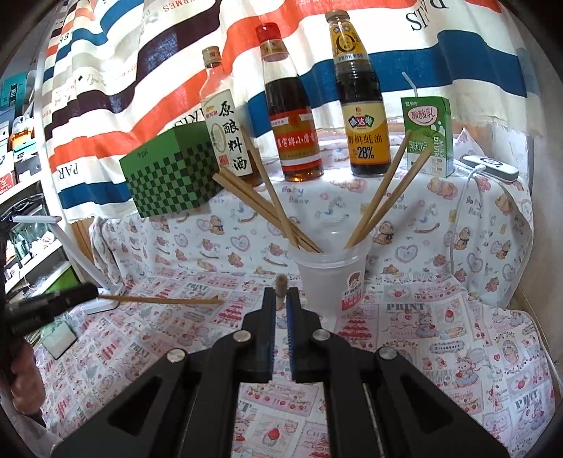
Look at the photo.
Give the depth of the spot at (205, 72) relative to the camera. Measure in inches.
12.4 in
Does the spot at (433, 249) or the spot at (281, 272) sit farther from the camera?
the spot at (281, 272)
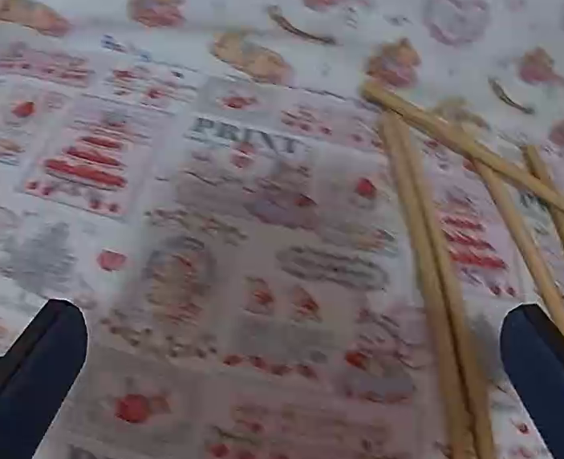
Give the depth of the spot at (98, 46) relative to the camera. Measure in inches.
10.0 in
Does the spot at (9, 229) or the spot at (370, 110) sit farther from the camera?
the spot at (370, 110)
